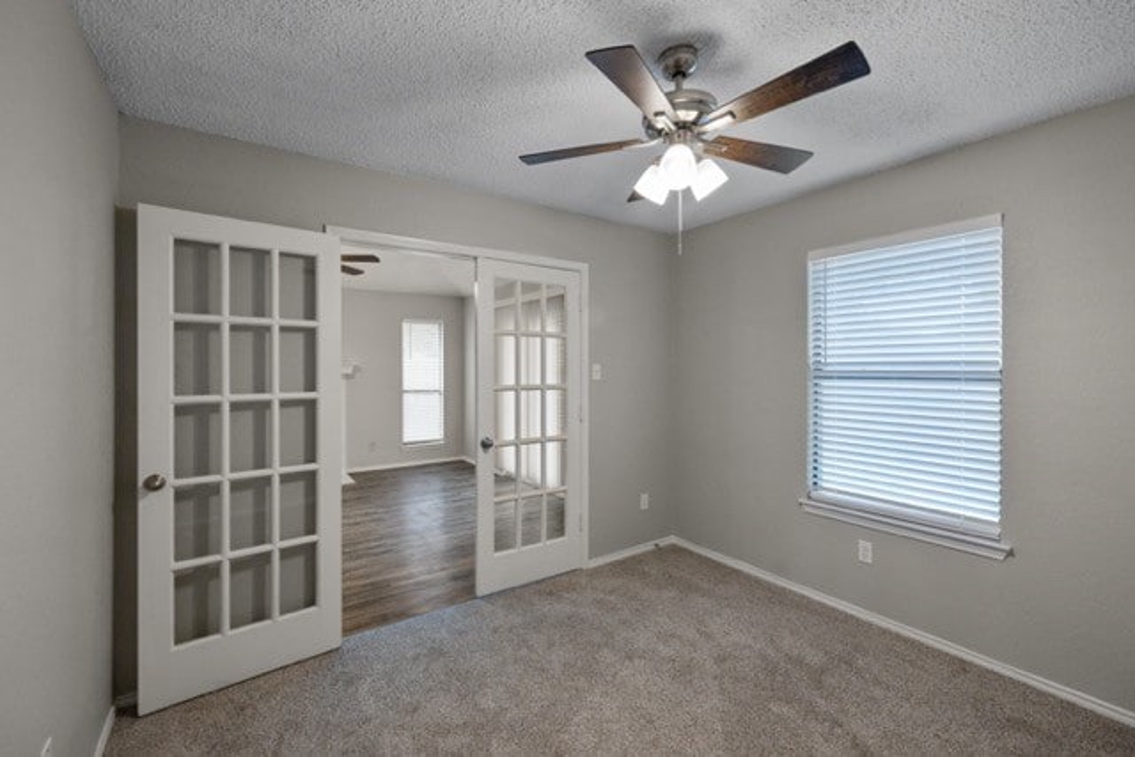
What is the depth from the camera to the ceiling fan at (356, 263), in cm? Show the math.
Edge pixels: (340, 261), (380, 261)
Physical span across the line of sight ≈ 34.6 cm
Span in the image = 380 - 340 = 40 px
Focal length ≈ 500 px
Depth = focal length * physical span / span in the image = 500 * 34.6 / 40 = 432.5 cm
